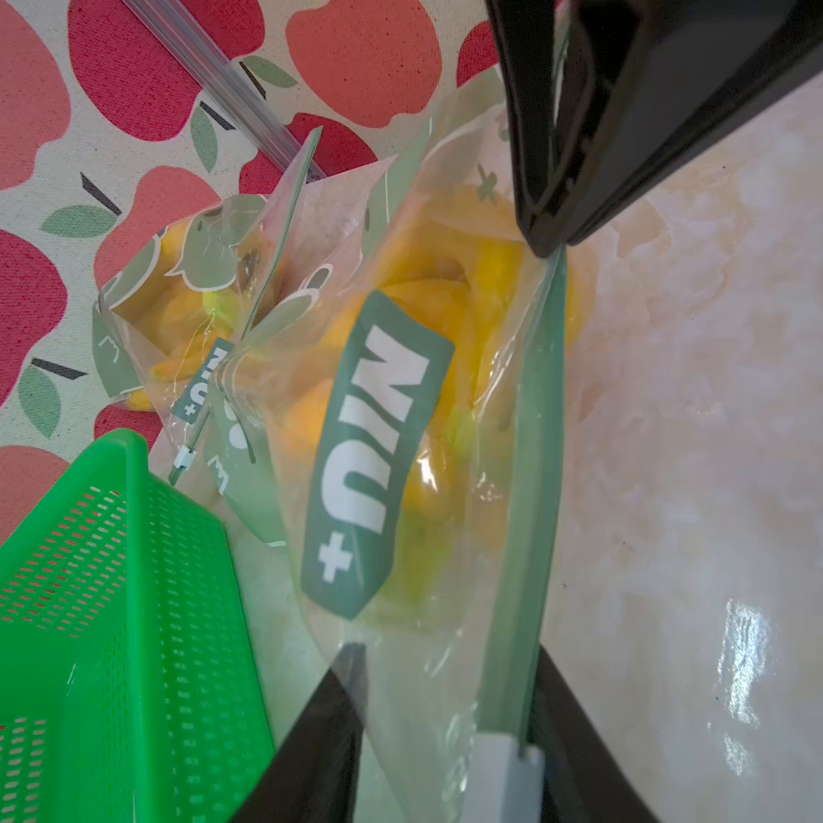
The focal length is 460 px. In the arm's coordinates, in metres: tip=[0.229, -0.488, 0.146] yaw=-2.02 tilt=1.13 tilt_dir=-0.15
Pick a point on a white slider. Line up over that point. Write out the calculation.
White slider: pixel (507, 777)
Going straight down, the gripper lands at: (614, 692)
Gap right in the picture ≈ 0.023 m, after correcting for the viewing angle (in raw pixels, the point is left of the landing spot)
Gap up in the picture ≈ -0.016 m
Picture right, in the arm's axes = (cos(yaw), sin(yaw)) = (cos(-2.02), sin(-2.02)) = (-0.434, -0.901)
Picture up, in the arm's axes = (-sin(yaw), cos(yaw)) = (0.901, -0.434)
Move = gap right × picture right + gap up × picture up = 0.023 × (-0.434, -0.901) + (-0.016) × (0.901, -0.434) = (-0.024, -0.014) m
Goal = tip + move = (0.229, -0.488) + (-0.024, -0.014) = (0.205, -0.502) m
Length of the move = √((-0.024)² + (-0.014)²) = 0.028 m
Lined up before moving (within 0.02 m)? 0.028 ≥ 0.02, so no
